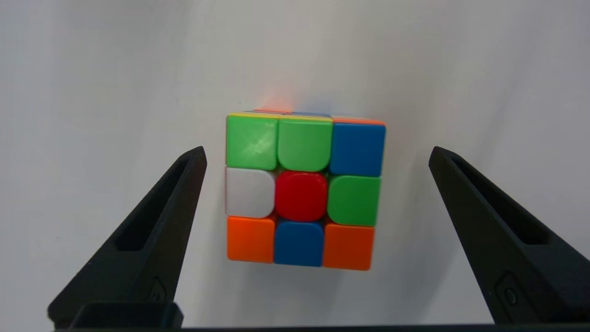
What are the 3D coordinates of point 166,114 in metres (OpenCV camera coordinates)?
(-0.073, -0.031, 0.163)

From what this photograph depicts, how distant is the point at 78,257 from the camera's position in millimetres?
189

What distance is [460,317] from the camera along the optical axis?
0.572 ft

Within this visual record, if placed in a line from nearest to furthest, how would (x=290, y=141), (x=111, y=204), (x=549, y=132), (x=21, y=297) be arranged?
1. (x=290, y=141)
2. (x=549, y=132)
3. (x=111, y=204)
4. (x=21, y=297)

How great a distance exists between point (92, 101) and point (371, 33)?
0.510 feet

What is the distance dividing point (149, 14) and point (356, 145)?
0.132 metres

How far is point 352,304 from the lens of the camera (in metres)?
0.179

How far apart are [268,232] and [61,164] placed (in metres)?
0.148

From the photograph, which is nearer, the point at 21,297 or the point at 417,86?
the point at 417,86

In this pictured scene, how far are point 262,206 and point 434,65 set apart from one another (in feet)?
0.360

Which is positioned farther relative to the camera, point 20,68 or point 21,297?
point 21,297

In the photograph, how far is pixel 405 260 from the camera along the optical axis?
6.68 inches

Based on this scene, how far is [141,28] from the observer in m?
0.154

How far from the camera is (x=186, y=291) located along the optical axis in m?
0.187

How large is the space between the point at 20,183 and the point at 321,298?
0.197m

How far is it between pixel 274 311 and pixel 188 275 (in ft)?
0.190

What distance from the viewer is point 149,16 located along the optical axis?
0.153m

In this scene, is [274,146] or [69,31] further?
[69,31]

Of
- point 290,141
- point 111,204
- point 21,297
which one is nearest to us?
point 290,141

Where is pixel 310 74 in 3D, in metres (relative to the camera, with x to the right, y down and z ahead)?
(0.006, -0.049, 0.152)

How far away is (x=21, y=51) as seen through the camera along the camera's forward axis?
0.163m

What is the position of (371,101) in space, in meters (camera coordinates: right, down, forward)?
(0.037, -0.035, 0.152)

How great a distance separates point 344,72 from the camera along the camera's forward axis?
0.150m
